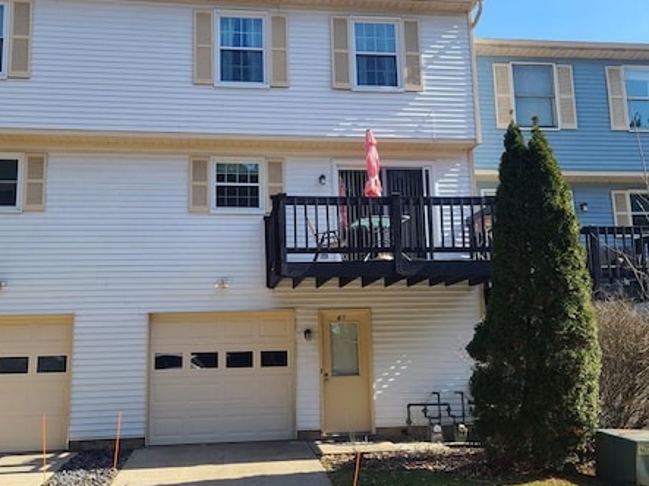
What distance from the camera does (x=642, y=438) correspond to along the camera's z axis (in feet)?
23.8

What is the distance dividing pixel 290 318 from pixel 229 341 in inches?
44.0

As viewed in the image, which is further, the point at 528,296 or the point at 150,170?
the point at 150,170

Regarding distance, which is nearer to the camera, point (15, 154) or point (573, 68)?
point (15, 154)

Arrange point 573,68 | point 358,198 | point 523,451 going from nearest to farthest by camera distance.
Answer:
point 523,451 < point 358,198 < point 573,68

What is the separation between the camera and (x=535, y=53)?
44.1 ft

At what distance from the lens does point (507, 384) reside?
25.7ft

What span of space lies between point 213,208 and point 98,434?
4.08 metres

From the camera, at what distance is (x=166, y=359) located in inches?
414

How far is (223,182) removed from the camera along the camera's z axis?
1095 centimetres

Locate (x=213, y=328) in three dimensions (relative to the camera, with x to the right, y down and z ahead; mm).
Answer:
(-1899, 1459, 10694)

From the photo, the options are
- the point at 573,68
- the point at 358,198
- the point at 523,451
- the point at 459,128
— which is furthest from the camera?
the point at 573,68

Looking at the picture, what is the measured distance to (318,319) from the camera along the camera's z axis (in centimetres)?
1082

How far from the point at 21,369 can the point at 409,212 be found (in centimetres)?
678

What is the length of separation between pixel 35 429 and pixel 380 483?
592cm

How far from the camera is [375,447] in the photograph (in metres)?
9.83

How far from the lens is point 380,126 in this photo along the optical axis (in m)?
11.3

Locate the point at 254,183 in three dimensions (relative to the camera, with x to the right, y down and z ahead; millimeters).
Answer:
(-1242, -1048, 11046)

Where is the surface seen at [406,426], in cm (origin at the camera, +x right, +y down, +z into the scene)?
(138, 311, 1066)

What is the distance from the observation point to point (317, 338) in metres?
10.7

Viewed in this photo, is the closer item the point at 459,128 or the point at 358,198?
the point at 358,198

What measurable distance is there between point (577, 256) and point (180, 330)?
6355 mm

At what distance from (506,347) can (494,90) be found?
23.3ft
